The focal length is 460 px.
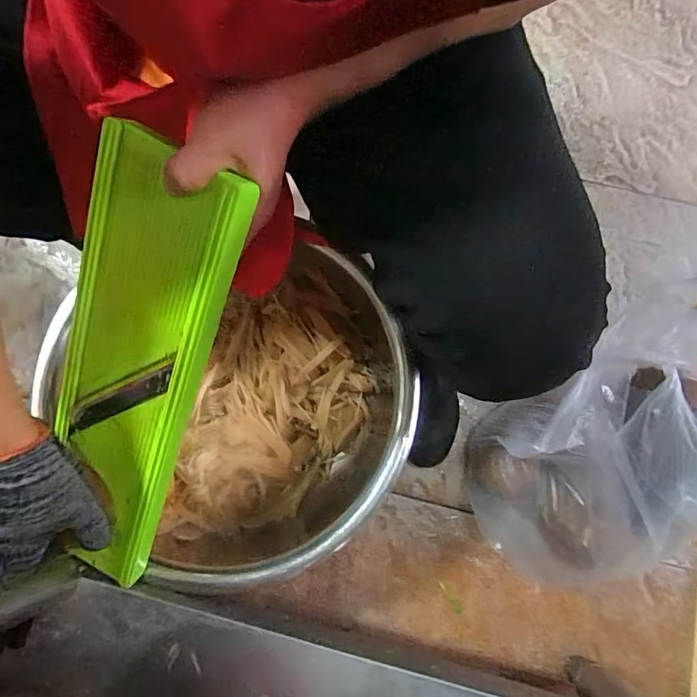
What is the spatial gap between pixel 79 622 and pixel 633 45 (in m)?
1.34

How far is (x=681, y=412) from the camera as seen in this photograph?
1.397 feet

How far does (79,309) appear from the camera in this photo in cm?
38.3

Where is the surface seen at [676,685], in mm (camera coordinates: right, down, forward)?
(429, 440, 602)

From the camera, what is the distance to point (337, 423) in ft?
2.25

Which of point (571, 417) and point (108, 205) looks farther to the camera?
point (571, 417)

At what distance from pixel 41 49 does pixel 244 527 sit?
0.57 m

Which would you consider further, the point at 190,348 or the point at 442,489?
the point at 442,489

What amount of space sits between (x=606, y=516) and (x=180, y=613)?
0.46 meters

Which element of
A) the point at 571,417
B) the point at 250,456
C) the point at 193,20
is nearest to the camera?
the point at 193,20

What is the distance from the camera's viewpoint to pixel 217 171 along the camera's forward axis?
30.3 centimetres

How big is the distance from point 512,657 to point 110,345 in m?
0.65

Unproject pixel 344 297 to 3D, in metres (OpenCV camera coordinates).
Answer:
(-0.006, -0.076, 0.692)

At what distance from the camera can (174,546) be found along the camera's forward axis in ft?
1.99

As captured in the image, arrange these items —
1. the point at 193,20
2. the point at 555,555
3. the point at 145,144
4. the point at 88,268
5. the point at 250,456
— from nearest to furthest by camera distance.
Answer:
1. the point at 193,20
2. the point at 145,144
3. the point at 88,268
4. the point at 555,555
5. the point at 250,456

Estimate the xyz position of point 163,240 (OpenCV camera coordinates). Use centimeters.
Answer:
(-13.7, -8.0, 34.1)

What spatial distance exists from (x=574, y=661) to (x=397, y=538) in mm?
275

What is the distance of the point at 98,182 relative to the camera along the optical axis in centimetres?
33.9

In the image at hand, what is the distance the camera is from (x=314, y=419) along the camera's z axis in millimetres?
677

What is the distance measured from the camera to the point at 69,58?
377 mm

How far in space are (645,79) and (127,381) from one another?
1110mm

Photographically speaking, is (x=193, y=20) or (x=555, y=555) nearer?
(x=193, y=20)

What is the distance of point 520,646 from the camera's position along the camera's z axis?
635 mm
